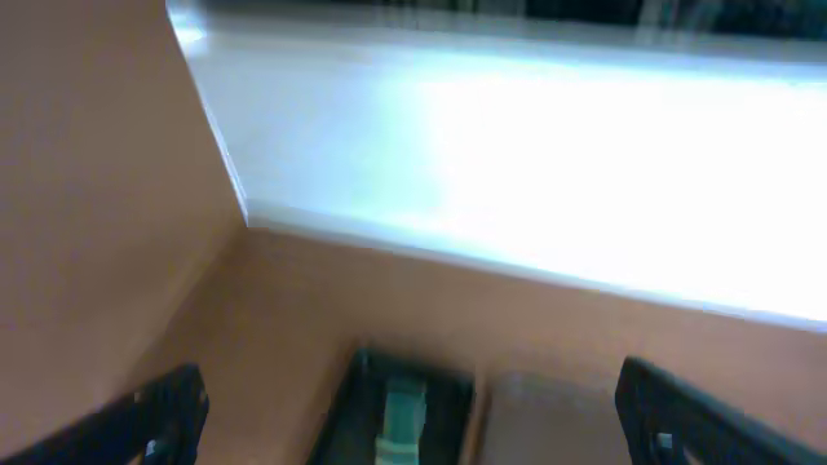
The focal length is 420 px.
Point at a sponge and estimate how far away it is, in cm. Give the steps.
Pixel: (403, 412)
Endpoints: (383, 419), (423, 426)
Span in the image = √((423 − 383)² + (426 − 419)²) = 41 px
Real span ≈ 5.6 cm
Depth = focal length × real span ÷ span in the image = 420 × 5.6 ÷ 41 = 57.4 cm
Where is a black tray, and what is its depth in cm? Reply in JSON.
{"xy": [355, 401], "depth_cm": 60.2}
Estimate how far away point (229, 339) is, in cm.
67.9
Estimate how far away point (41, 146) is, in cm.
46.2
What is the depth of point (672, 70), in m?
0.483
